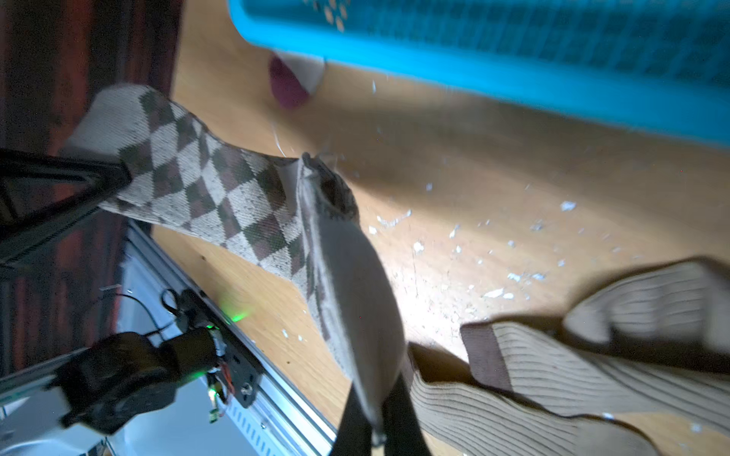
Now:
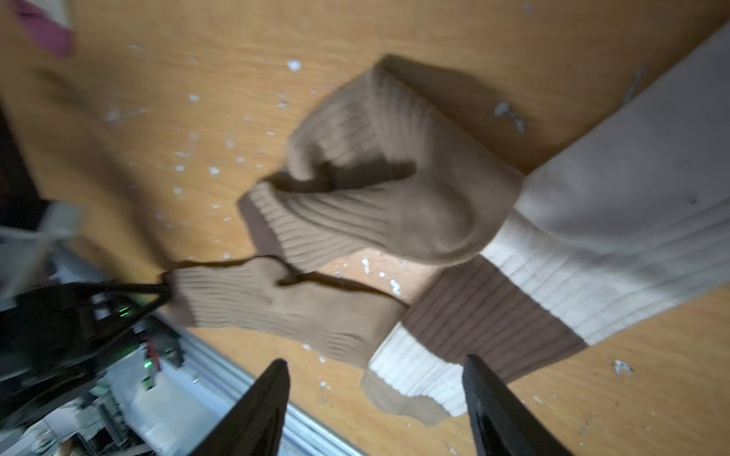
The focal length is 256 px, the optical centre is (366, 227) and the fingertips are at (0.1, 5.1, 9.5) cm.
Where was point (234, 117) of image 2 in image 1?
[473, 216]
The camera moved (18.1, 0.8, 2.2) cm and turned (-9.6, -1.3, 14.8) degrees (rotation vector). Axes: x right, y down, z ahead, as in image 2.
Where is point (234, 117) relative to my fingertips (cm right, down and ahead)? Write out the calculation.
Same point in image 1: (473, 216)
Lens distortion: small
With the camera's turn undone = (473, 216) rotated by (9.6, 1.3, -14.8) degrees = (471, 143)
Disparity in x = 471 - 234 = 237 px
Pixels from centre = 471 - 366 = 105 px
Depth = (focal length * move right - pixels from centre * move ahead) / disparity = (256 * 18.1 - 105 * 2.2) / 237 = (4633.6 - 231) / 237 = 4402.6 / 237 = 18.6 cm
Right of the camera ~ -9.6 cm
Down from the camera ~ -7.5 cm
Offset = (right, down, depth) - fingertips = (-9.6, -7.5, 18.6) - (0.1, 5.1, 9.5) = (-9.7, -12.6, 9.1) cm
Between the fingers? no
